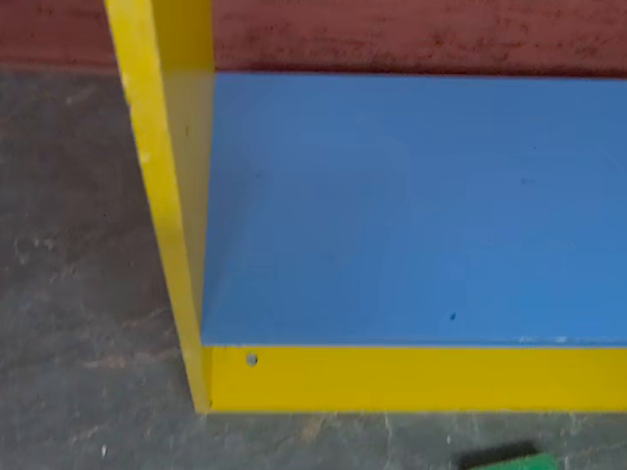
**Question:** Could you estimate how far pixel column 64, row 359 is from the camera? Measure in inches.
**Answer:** About 18.2 inches from the camera.

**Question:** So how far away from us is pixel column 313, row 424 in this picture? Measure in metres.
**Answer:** 0.459 metres or so.

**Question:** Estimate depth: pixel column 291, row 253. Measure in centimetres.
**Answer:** About 36.6 centimetres from the camera.

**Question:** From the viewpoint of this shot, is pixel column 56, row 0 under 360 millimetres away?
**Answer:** no

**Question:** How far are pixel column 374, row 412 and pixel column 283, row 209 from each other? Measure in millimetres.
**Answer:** Around 183 millimetres, point to point.

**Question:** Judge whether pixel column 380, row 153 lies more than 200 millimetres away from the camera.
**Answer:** yes

